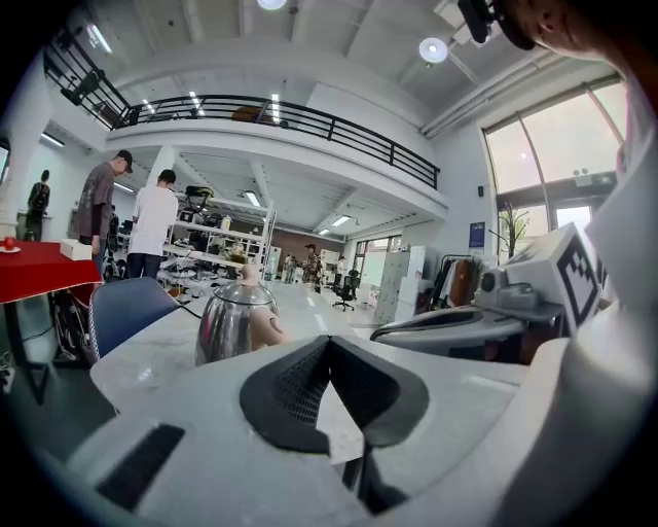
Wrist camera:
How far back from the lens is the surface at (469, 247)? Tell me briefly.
Approximately 2.21 m.
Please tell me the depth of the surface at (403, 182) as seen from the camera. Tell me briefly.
Around 2.42 m.
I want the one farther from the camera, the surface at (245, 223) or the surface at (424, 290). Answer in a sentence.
The surface at (245, 223) is further away.
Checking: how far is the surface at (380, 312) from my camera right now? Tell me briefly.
Depth: 3.72 m.
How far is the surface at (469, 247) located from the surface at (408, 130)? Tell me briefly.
Roughly 3.04 m in a straight line.
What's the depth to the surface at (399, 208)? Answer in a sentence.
The surface at (399, 208) sits about 3.56 m away.
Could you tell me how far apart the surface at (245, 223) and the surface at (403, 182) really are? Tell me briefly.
Approximately 5.60 m.
